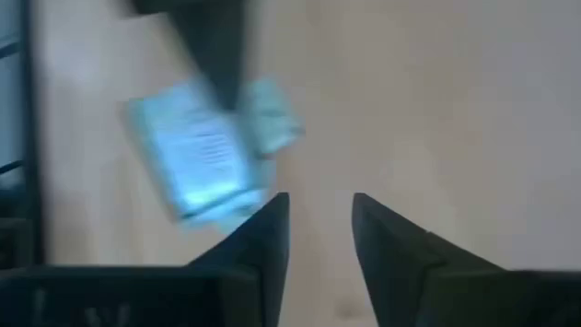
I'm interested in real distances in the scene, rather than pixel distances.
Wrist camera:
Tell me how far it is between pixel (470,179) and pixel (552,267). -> Around 6.7 centimetres
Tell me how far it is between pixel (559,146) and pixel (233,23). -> Around 21.4 centimetres
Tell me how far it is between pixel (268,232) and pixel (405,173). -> Around 16.1 centimetres
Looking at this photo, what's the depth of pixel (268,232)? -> Around 7.3 centimetres
